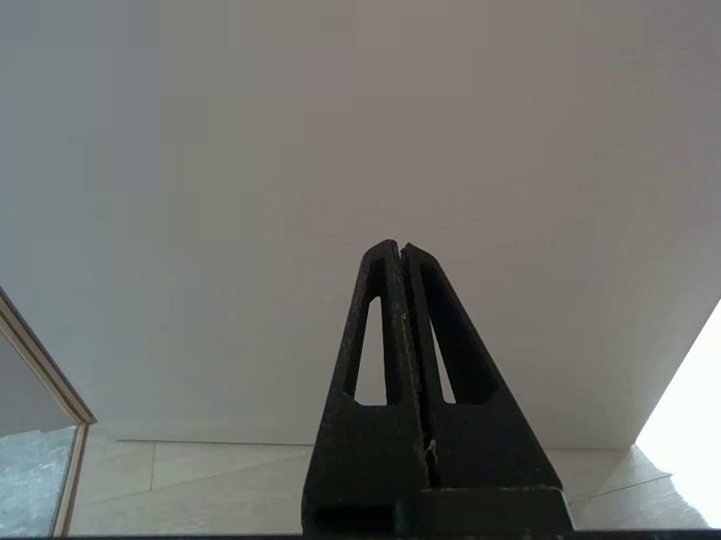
Could you tell me how far apart the surface at (x=157, y=196) and the surface at (x=158, y=434) really are, in inches? Just the number.
Answer:
21
Determine whether the surface at (x=141, y=209) is positioned at a distance of less than 30in from the camera. Write 1 for yes and 0 for no.
Answer:
1
Distance of the surface at (x=157, y=196) from the lens, in inches? Just the number.
Answer:
22
is the surface at (x=158, y=434) behind the surface at (x=143, y=80) depth-wise
Write 1 for yes and 0 for no.
Answer:
1
Determine whether the surface at (x=381, y=28) or the surface at (x=39, y=382) is closer to the camera.
Answer:
surface at (x=381, y=28)
How much distance separates the camera from the surface at (x=64, y=238), in inches? Just the number.
Answer:
24
How far are the surface at (x=141, y=209) and the surface at (x=143, y=80) from each other, in inches? Just the number.
Answer:
6
